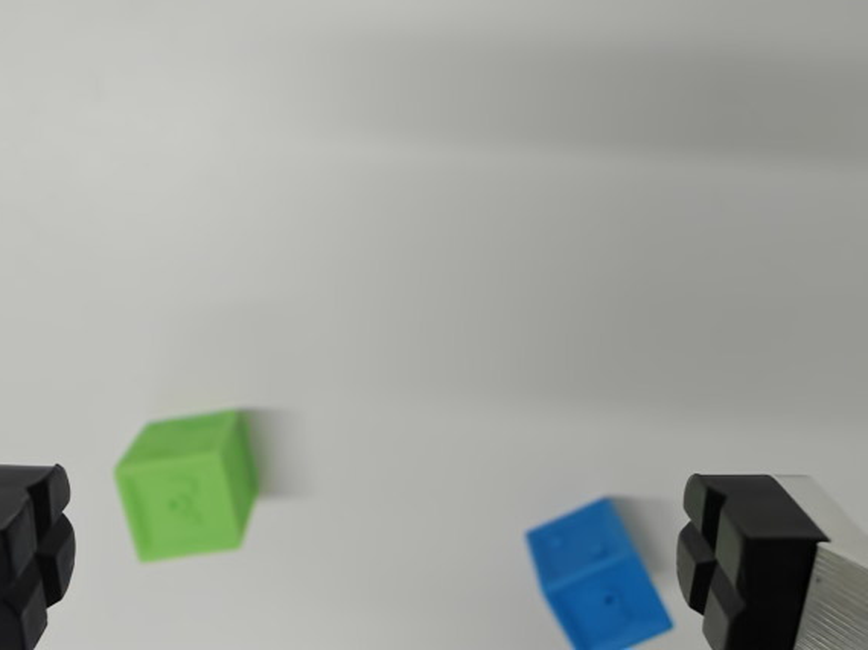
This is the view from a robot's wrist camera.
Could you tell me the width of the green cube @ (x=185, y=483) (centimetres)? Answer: about 7.6 centimetres
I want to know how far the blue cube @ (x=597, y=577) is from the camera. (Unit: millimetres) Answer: about 405 millimetres
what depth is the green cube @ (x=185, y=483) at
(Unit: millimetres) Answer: about 389 millimetres
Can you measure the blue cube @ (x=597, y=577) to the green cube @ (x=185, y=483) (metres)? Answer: about 0.218 metres
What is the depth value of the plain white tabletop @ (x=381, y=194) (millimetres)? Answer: about 400 millimetres
